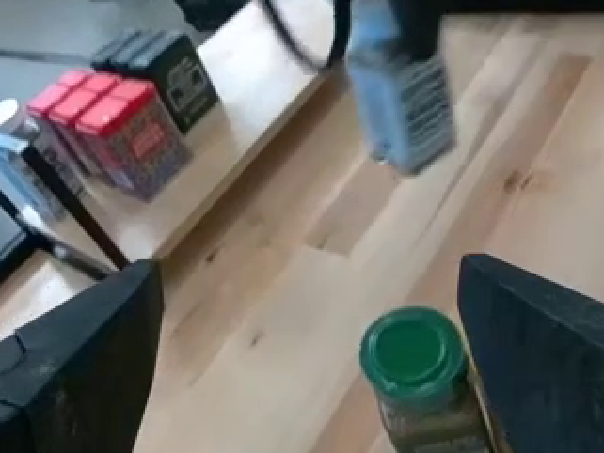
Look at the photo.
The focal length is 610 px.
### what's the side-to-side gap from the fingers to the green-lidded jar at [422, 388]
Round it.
6cm right

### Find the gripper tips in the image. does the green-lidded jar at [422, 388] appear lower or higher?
lower

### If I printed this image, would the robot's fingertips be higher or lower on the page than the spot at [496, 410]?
higher

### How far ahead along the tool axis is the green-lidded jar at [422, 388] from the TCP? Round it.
11cm

